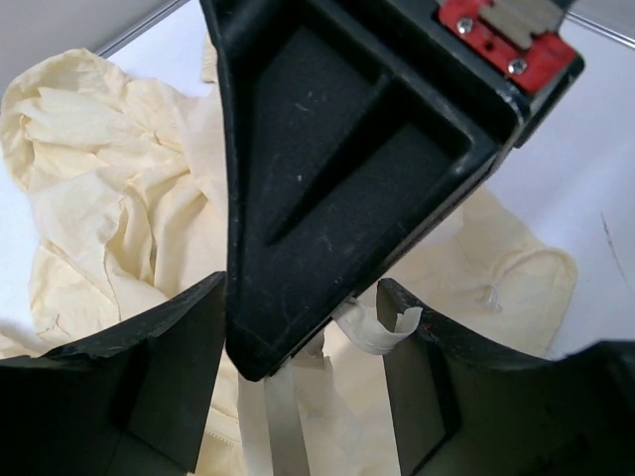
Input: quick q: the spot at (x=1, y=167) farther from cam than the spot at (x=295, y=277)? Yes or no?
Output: yes
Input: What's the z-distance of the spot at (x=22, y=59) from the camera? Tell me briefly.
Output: 51.5 cm.
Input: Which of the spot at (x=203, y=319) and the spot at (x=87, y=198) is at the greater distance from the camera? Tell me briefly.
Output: My answer is the spot at (x=87, y=198).
